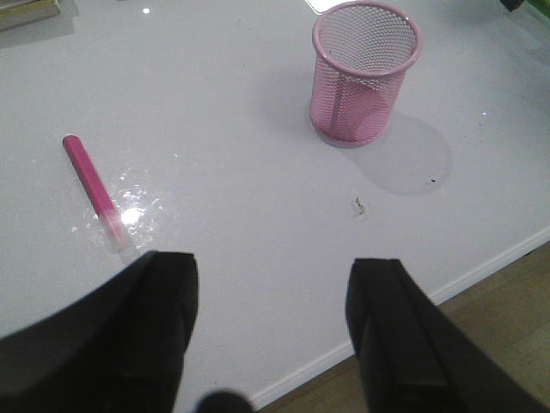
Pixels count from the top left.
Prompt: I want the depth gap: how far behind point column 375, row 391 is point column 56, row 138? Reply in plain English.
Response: The depth gap between point column 375, row 391 and the farther point column 56, row 138 is 33.4 centimeters.

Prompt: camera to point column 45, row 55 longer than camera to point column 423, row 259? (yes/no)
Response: Yes.

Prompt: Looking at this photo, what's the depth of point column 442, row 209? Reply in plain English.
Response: Relative to the camera, point column 442, row 209 sits at a depth of 38.3 centimeters.

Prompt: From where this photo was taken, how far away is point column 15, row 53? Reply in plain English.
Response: From where the picture was taken, point column 15, row 53 is about 47.3 centimeters away.

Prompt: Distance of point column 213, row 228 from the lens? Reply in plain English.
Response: Looking through the camera, point column 213, row 228 is about 37.3 centimeters away.

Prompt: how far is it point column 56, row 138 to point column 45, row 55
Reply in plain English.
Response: The vector from point column 56, row 138 to point column 45, row 55 has a length of 12.0 centimeters.

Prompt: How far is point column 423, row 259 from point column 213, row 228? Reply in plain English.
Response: The distance from point column 423, row 259 to point column 213, row 228 is 18.3 centimeters.

